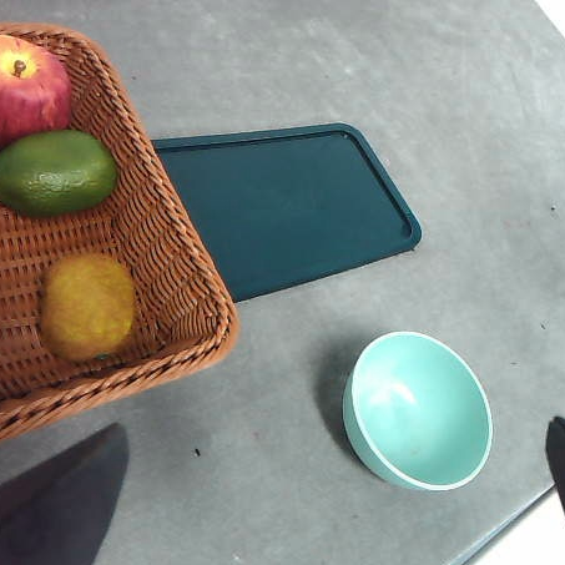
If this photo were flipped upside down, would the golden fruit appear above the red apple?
Yes.
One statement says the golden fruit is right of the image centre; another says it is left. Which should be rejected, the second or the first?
The first.
